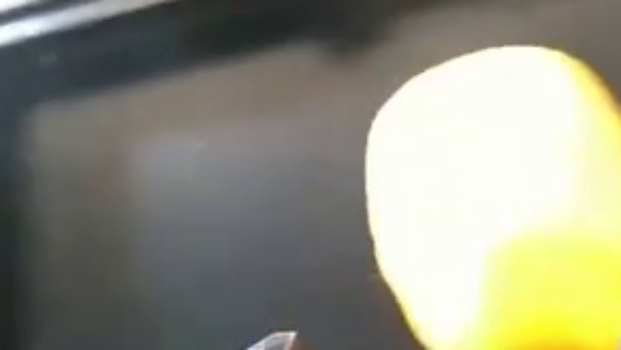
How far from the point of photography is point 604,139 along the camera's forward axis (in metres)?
0.12

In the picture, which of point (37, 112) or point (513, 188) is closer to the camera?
point (513, 188)

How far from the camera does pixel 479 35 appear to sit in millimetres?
200

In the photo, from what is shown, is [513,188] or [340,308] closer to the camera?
[513,188]

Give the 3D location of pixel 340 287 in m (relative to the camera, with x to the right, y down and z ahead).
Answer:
(0.008, 0.029, 0.177)

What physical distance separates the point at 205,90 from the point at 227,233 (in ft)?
0.16

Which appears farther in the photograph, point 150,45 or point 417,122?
point 150,45

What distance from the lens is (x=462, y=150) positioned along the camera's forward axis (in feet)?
0.40

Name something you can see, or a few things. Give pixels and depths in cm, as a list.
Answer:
- stray lemon (523,227): 10.9 cm

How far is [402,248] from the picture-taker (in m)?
0.12

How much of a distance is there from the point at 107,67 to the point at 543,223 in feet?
0.51

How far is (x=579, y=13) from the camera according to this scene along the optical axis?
0.637ft

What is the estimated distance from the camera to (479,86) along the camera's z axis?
128 mm

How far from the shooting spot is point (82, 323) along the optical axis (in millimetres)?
195

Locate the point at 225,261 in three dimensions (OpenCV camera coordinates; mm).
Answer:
(-23, 24, 191)

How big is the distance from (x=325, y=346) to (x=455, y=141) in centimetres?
7.2

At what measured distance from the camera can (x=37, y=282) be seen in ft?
0.67
